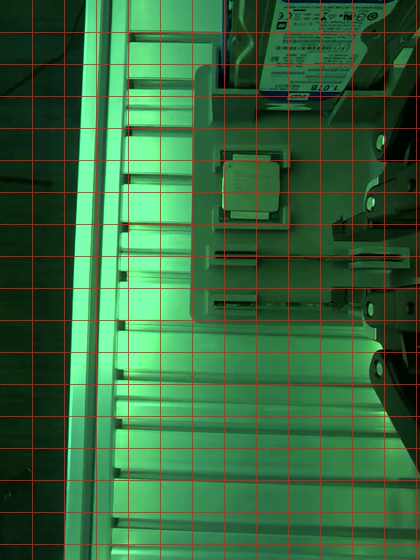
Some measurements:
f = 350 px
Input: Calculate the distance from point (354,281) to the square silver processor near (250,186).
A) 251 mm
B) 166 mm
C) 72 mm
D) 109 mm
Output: D
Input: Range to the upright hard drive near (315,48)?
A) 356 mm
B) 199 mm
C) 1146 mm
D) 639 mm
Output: B
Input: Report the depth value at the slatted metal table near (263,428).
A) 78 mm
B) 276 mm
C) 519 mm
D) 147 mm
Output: B
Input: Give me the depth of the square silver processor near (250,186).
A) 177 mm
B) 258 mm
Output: B
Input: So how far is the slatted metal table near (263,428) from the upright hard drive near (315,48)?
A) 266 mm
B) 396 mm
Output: A
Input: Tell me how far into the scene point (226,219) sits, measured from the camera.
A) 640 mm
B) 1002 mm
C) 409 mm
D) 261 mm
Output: D
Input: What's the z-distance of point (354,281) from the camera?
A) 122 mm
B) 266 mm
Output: B
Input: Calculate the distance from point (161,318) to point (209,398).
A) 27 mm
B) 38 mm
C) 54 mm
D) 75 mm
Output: D
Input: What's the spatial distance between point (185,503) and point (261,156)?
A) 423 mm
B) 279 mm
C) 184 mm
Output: B
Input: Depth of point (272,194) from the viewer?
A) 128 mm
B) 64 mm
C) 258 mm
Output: C
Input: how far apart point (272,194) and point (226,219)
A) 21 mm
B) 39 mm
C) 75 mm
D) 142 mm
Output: B
